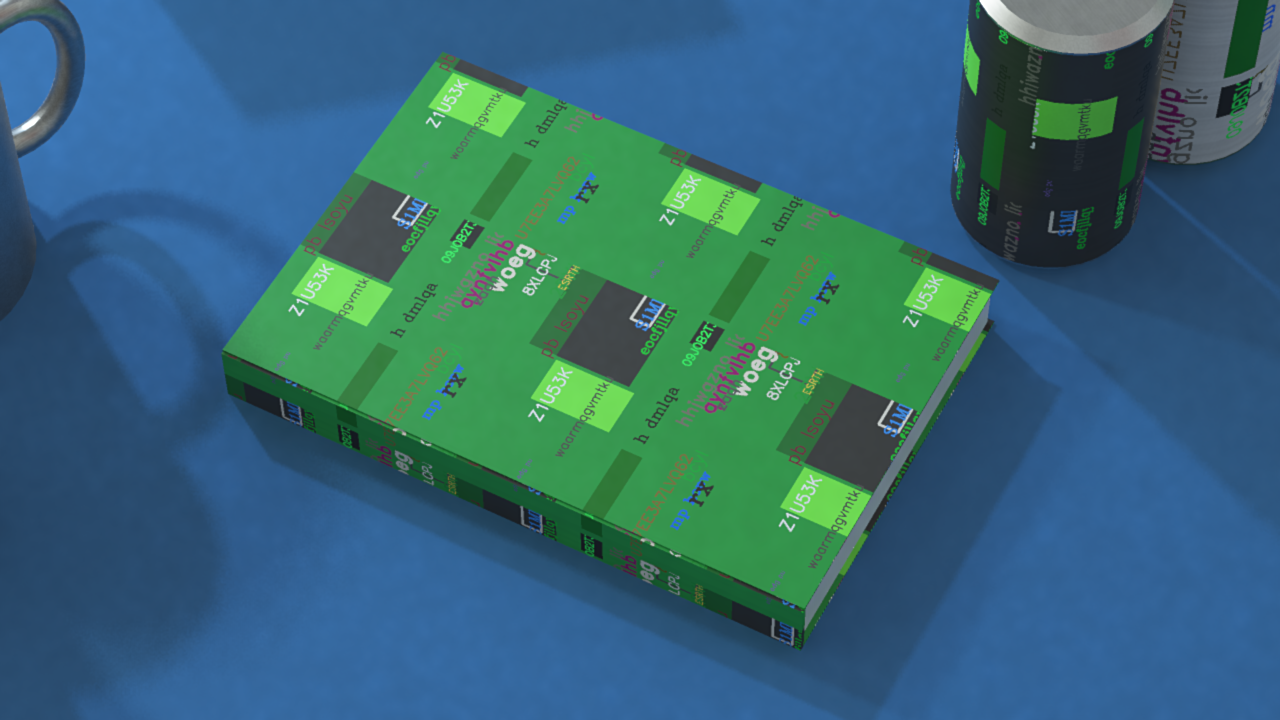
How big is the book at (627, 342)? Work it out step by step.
Actual size: about 21.8 cm
Edge pixels: (327, 208), (907, 468)
Size in the image = sqrt((907 - 327)^2 + (468 - 208)^2) = 636 px
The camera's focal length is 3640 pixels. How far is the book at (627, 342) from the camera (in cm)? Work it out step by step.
Depth = focal length * actual size / size in the image = 3640 * 21.8 / 636 = 124.8 cm
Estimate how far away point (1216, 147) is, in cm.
127.5
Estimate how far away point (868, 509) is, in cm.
119.0
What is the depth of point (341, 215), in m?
1.24
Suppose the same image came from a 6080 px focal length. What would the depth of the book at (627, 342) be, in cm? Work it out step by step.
Depth = focal length * actual size / size in the image = 6080 * 21.8 / 636 = 208.4 cm
